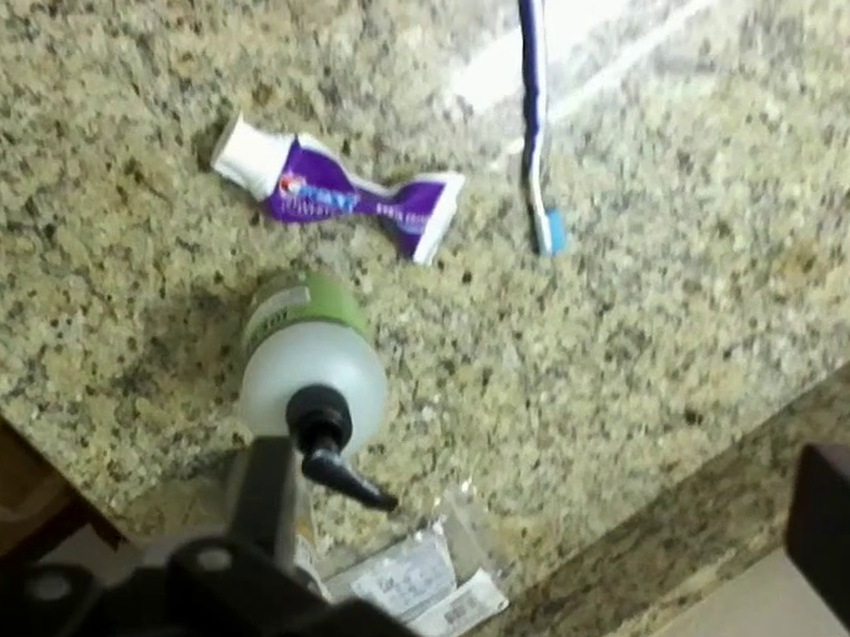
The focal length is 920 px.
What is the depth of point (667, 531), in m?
0.564
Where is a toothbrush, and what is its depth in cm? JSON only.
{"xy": [551, 241], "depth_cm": 51.2}
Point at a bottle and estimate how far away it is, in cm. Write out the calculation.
Position in the image: (312, 394)
Edges: (239, 400), (386, 386)
Size in the image = √((386 − 239)² + (400 − 386)²) = 148 px
Physical size ≈ 6.5 cm
Distance = focal length × physical size / size in the image = 920 × 6.5 / 148 = 40.4 cm
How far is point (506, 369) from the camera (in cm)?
54.5
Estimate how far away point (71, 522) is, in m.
1.417
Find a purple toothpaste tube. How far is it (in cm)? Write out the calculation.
Position in the image: (278, 166)
Edges: (212, 159), (450, 221)
Size in the image = √((450 − 212)² + (221 − 159)²) = 246 px
Physical size ≈ 12.7 cm
Distance = focal length × physical size / size in the image = 920 × 12.7 / 246 = 47.5 cm
